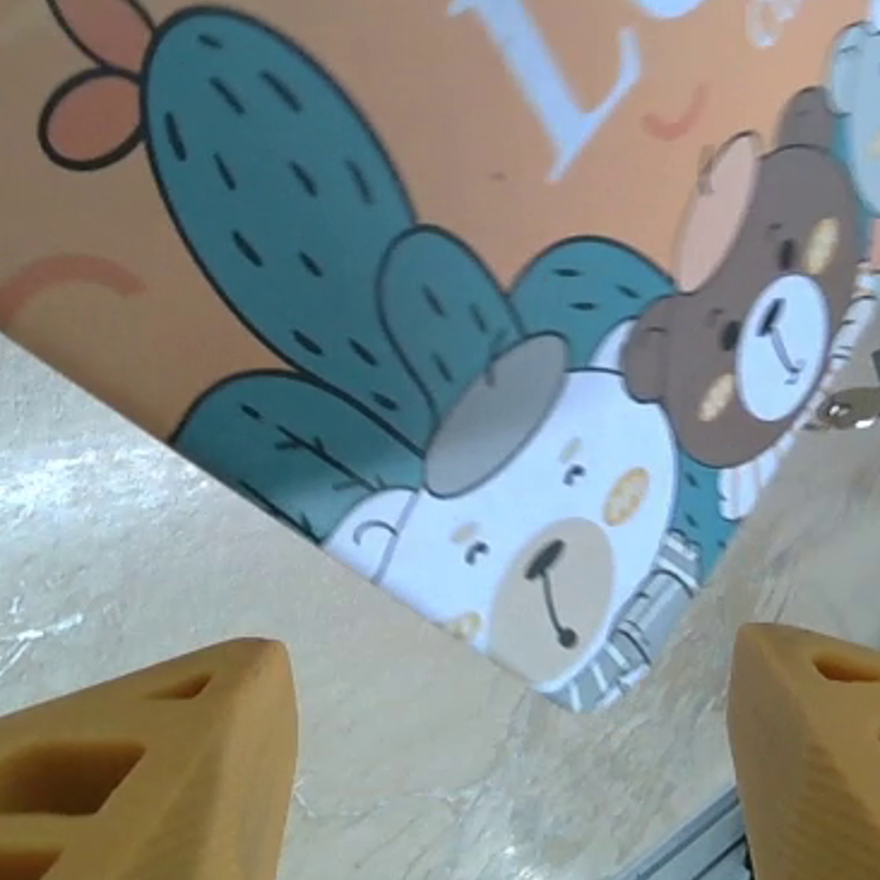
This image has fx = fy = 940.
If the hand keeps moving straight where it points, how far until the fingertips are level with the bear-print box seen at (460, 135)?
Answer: 2.0 cm.
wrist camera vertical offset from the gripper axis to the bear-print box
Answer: 4.9 cm up.
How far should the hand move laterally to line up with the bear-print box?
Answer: 0.4 cm to the left.
